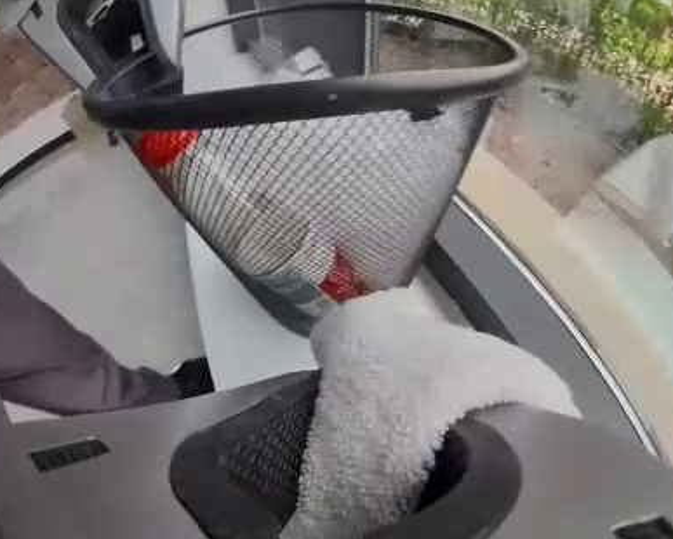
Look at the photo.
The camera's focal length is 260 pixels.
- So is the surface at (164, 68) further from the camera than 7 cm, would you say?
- Yep.
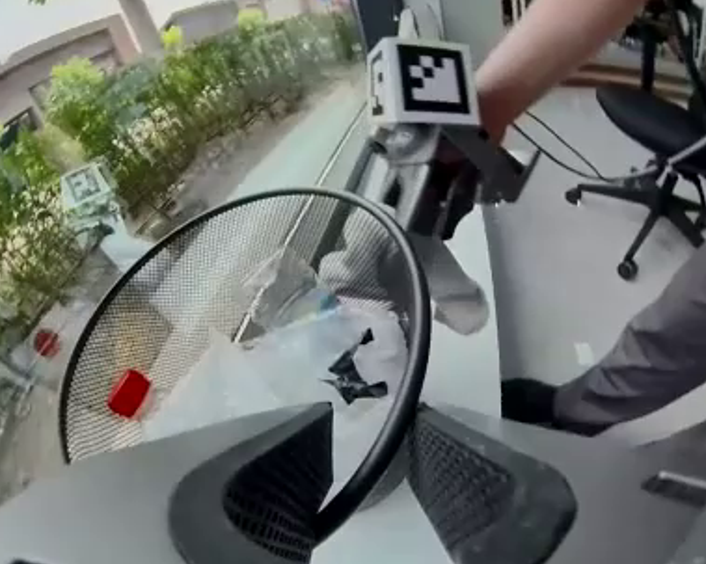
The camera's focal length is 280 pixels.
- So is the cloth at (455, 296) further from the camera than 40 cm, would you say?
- Nope.
